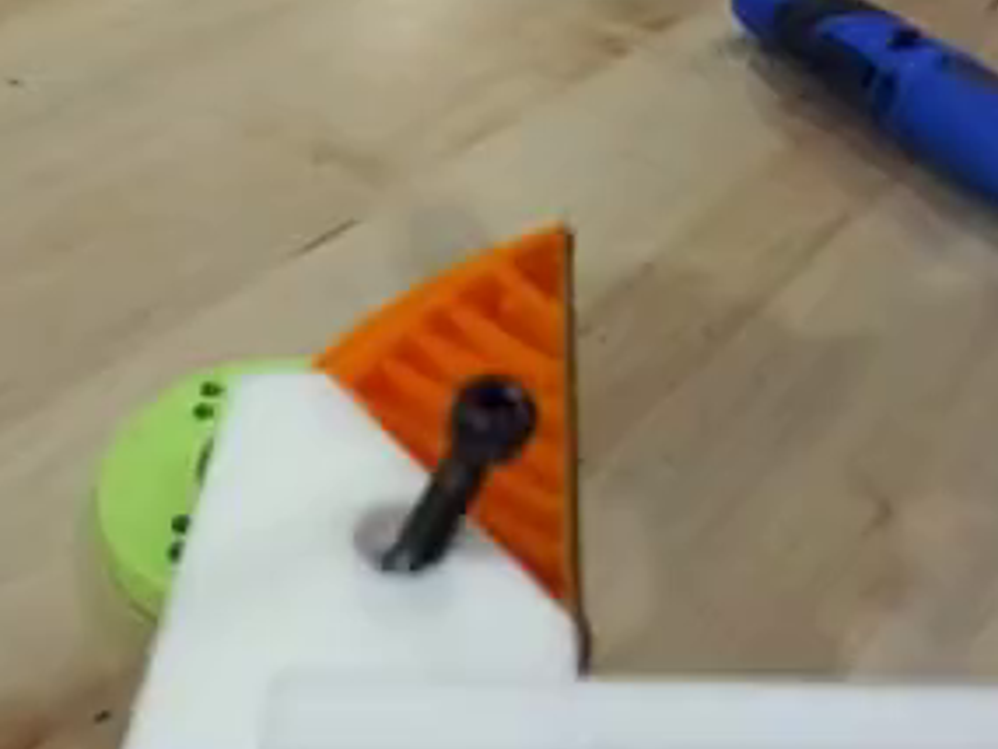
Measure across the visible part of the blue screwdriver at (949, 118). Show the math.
Real size ≈ 4.5 cm
Edges: (925, 159), (983, 64)
Size in the image = sqrt((983 - 925)^2 + (159 - 64)^2) = 111 px
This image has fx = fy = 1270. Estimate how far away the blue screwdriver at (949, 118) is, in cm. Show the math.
Depth = focal length * real size / size in the image = 1270 * 4.5 / 111 = 51.5 cm
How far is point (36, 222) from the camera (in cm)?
44.7
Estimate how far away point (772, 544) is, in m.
0.365
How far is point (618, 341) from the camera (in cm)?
42.8
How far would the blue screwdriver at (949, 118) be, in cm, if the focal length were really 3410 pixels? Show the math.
Depth = focal length * real size / size in the image = 3410 * 4.5 / 111 = 138.2 cm
